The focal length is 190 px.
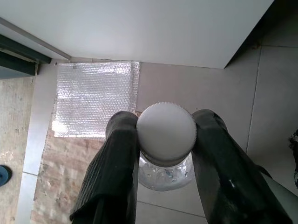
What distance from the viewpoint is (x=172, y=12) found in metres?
0.32

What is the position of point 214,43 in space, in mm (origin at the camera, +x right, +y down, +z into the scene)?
(145, -154, 428)

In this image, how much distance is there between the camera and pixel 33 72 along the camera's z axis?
0.75 metres

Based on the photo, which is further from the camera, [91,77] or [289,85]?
[91,77]

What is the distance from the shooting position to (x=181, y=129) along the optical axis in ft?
0.26

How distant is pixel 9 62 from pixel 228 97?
76.6 cm

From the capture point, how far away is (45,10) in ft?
1.25

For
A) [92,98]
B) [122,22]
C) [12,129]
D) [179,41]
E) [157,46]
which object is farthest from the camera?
[12,129]

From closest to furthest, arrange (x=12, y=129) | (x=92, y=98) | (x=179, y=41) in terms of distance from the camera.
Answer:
(x=179, y=41), (x=92, y=98), (x=12, y=129)

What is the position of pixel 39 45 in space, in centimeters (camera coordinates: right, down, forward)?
(-35.3, -20.8, 59.7)

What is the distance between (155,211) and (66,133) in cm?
43.8

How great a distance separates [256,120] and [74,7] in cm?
58.6

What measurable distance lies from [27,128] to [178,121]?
3.158 ft

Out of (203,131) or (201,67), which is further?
(201,67)

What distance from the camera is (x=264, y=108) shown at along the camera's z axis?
0.60 m

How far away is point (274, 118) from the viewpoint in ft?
1.94

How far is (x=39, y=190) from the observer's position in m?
0.76

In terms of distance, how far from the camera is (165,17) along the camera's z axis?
0.34 metres

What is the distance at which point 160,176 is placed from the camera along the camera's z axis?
104 mm

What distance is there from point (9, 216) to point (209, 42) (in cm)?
110.6

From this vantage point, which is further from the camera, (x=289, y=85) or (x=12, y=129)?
(x=12, y=129)

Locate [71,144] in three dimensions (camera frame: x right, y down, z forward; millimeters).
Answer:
(-307, 128, 728)

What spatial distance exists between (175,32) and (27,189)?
834 mm
